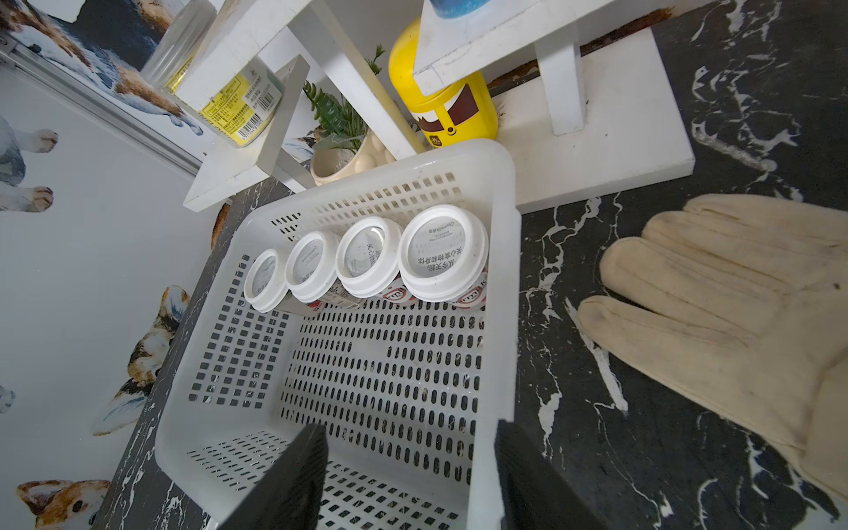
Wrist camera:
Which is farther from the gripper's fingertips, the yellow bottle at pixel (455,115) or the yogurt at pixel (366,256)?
yellow bottle
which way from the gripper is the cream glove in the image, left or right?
right
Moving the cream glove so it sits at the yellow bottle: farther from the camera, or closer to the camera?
farther
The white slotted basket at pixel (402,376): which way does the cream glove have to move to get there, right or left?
left
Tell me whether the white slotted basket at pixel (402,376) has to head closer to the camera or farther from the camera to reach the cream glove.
closer
